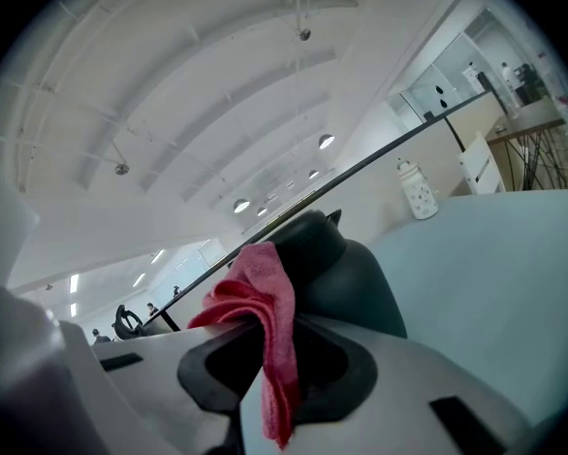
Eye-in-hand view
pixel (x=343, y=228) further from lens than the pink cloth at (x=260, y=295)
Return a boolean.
True
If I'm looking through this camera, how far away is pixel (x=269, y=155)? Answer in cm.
Approximately 461 cm.
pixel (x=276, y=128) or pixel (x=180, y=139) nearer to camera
Pixel (x=180, y=139).
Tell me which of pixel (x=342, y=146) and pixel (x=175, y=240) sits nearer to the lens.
Pixel (x=175, y=240).
